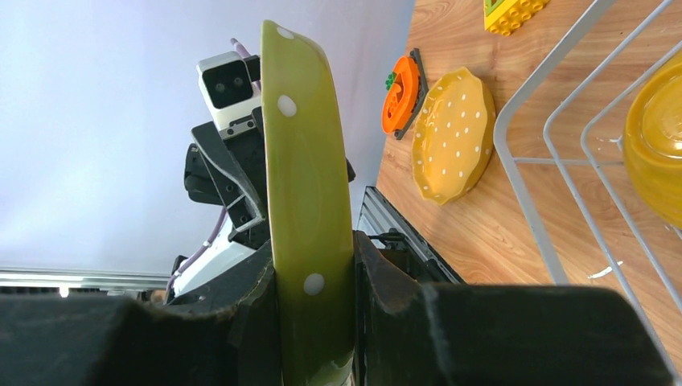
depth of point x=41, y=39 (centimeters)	64
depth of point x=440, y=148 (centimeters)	53
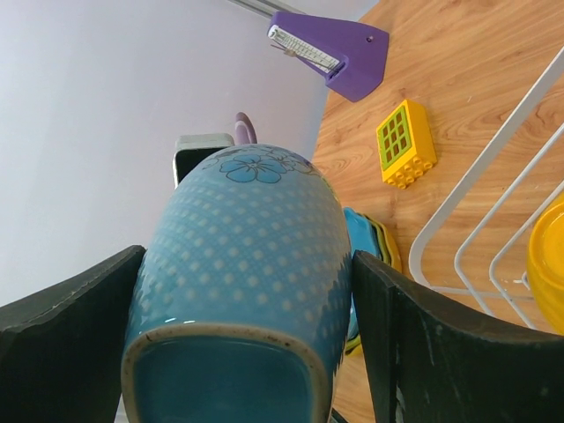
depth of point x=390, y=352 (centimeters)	10
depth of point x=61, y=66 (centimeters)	71
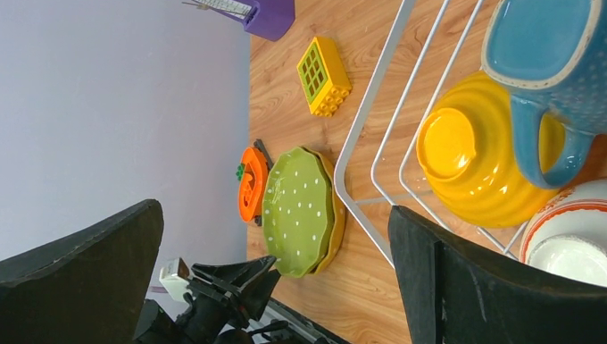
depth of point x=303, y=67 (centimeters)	57
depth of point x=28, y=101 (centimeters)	70
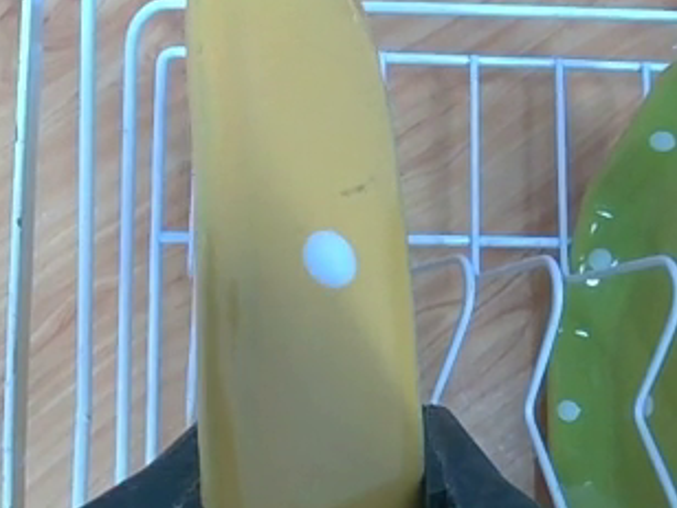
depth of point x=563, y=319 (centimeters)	31
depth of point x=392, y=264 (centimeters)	11
